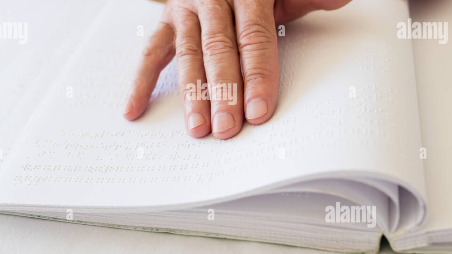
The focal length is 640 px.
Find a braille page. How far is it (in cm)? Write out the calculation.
Position in the image: (181, 168)
Endpoints: (9, 159), (414, 89)
Size in pixels = sqrt((414 - 9)^2 + (159 - 89)^2) = 411 px
True size: about 28.0 cm
Depth = focal length * true size / size in pixels = 640 * 28.0 / 411 = 43.6 cm
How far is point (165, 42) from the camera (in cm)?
51.6
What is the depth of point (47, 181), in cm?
43.1
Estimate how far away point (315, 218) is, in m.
0.41
